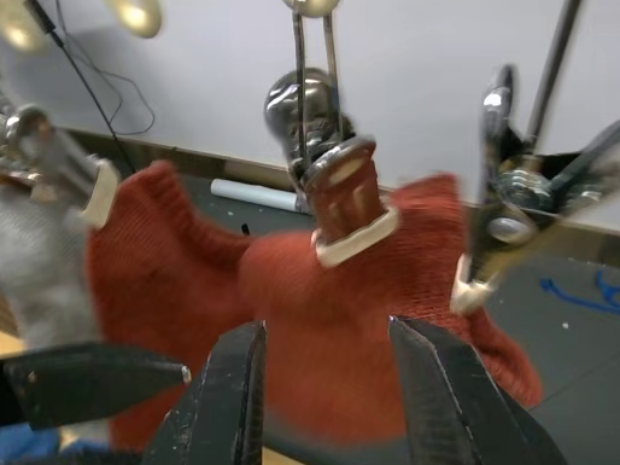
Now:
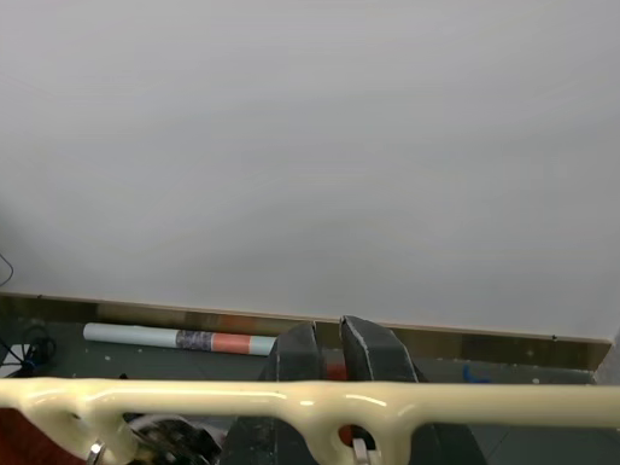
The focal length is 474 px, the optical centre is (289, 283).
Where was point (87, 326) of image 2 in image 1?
[214, 182]
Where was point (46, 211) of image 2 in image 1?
[188, 59]
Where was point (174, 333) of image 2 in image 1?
[293, 197]
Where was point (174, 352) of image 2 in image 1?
[292, 215]
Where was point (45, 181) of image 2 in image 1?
[189, 26]
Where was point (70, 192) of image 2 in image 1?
[212, 39]
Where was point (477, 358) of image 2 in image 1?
[610, 266]
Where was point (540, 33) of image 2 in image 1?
out of view
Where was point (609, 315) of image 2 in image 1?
out of view
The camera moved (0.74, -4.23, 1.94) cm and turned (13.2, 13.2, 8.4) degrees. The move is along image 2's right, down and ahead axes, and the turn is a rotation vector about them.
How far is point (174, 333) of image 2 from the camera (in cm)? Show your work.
Same point in image 1: (293, 197)
Lens distortion: small
Corrected for the turn = (293, 197) rotated by (-13.2, -13.2, -8.4) degrees = (178, 315)
Disparity in y = 315 - 333 = -18 px
Pixels from centre = 315 - 283 = 32 px
Depth = (focal length * move down - pixels from centre * move ahead) / disparity = (474 * (-4.23) - 32 * 1.94) / (-18) = (-2005.02 - 62.08) / (-18) = -2067.1 / (-18) = 114.8 cm
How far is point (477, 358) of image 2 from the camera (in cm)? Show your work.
Same point in image 1: (610, 266)
Lens distortion: small
Corrected for the turn = (610, 266) rotated by (-13.2, -13.2, -8.4) degrees = (474, 337)
Disparity in y = 337 - 358 = -21 px
Pixels from centre = 337 - 283 = 54 px
Depth = (focal length * move down - pixels from centre * move ahead) / disparity = (474 * (-4.23) - 54 * 1.94) / (-21) = (-2005.02 - 104.76) / (-21) = -2109.78 / (-21) = 100.5 cm
